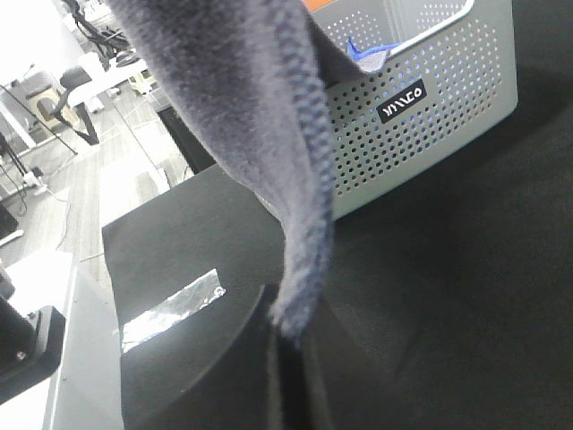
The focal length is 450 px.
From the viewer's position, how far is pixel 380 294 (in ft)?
1.357

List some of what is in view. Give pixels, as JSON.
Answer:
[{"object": "bright blue cloth", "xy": [360, 55]}]

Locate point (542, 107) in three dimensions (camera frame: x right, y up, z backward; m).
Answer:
(0.310, 0.111, -0.549)

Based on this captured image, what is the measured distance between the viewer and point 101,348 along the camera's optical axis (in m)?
1.489

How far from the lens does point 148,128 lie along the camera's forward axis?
397.2 centimetres

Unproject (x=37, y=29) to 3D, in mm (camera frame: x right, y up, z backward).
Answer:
(-2556, 1744, -4633)

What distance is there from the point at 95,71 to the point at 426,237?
90.58 inches

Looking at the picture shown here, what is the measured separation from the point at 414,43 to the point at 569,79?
28.1 cm

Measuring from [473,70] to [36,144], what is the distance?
5539mm

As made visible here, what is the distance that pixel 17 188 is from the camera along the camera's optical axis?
4162mm

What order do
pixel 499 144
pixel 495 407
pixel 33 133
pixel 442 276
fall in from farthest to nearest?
pixel 33 133
pixel 499 144
pixel 442 276
pixel 495 407

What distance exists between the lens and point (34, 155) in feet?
16.162

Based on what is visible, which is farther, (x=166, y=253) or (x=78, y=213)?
(x=78, y=213)

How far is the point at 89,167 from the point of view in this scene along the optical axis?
386.7 cm

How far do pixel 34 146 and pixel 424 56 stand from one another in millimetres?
5502

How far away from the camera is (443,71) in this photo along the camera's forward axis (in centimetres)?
45.5

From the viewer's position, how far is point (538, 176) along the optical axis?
45.5 cm

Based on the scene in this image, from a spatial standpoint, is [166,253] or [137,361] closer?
[137,361]
